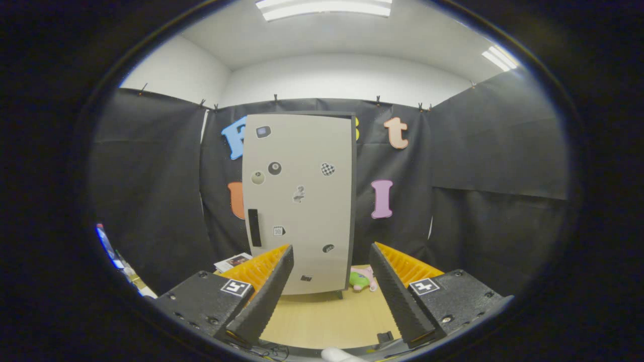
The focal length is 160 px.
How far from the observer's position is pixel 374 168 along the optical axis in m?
1.08

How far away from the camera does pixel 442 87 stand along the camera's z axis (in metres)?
1.09

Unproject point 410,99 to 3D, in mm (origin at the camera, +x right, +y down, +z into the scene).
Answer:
(744, -846, 1103)

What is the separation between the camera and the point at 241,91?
1.17 metres

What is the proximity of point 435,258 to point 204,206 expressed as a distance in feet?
6.11

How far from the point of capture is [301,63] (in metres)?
1.17

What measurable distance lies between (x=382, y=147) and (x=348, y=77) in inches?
32.06

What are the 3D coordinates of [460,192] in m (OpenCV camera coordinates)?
(0.874, 0.078, 0.786)

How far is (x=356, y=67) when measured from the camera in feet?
3.73

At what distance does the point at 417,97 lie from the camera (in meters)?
1.10

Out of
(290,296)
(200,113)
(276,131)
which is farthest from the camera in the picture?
(200,113)

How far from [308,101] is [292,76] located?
0.46m

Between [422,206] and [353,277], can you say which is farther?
[422,206]

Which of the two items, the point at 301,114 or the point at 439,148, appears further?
the point at 439,148

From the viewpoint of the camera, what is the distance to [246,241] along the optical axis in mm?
1006

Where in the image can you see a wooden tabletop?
(322,317)

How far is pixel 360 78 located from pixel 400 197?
3.982 ft

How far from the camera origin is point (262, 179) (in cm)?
47.9
